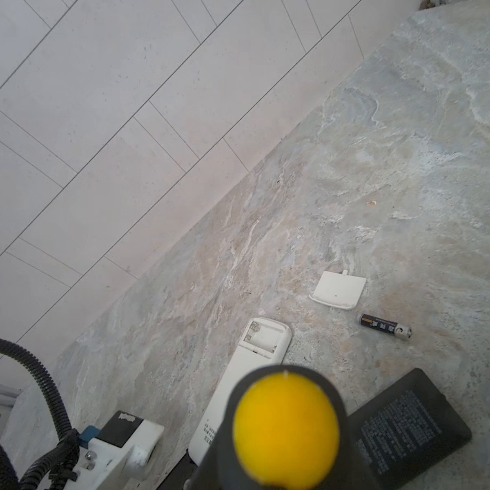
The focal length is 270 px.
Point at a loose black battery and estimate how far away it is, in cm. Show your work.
Position in the image: (385, 327)
Edge pixels: (360, 318), (411, 334)
Size in the image = √((411 - 360)² + (334 - 318)²) = 53 px
Actual size ≈ 4.0 cm
Distance from the camera = focal length × actual size / size in the image = 270 × 4.0 / 53 = 20.4 cm
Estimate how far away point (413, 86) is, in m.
0.385
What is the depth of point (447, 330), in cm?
19.8
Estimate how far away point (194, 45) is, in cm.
45.8
